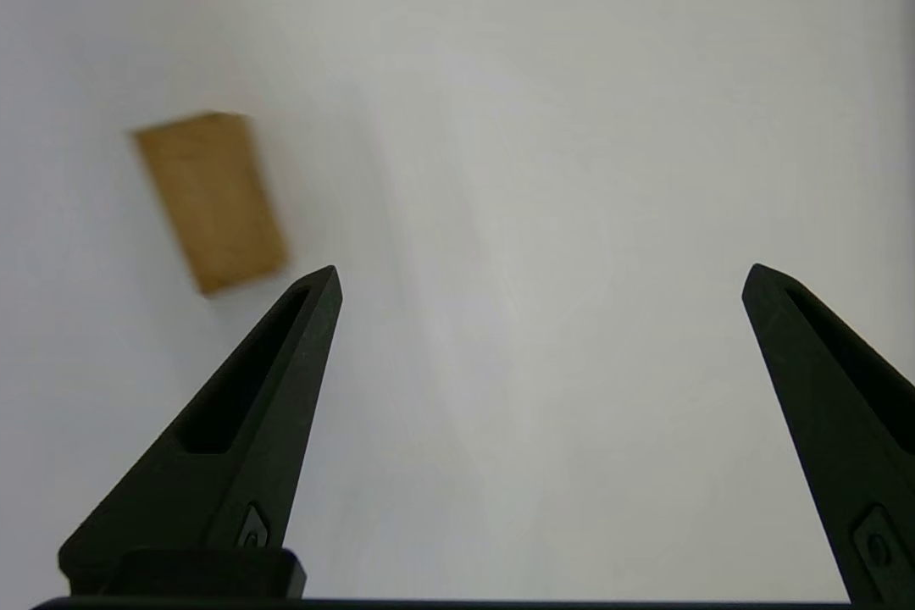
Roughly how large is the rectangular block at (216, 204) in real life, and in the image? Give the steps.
Real span ≈ 5.1 cm
Opposite edges: (187, 118), (242, 282)
Span in pixels = √((242 - 187)² + (282 - 118)²) = 173 px
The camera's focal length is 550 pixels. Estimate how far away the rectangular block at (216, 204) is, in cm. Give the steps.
Distance from the camera = focal length × real span / span in pixels = 550 × 5.1 / 173 = 16.2 cm
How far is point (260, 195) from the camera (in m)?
0.173
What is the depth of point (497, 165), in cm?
28.6
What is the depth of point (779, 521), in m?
0.382
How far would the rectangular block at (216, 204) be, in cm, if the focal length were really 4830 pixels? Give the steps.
Distance from the camera = focal length × real span / span in pixels = 4830 × 5.1 / 173 = 142.4 cm
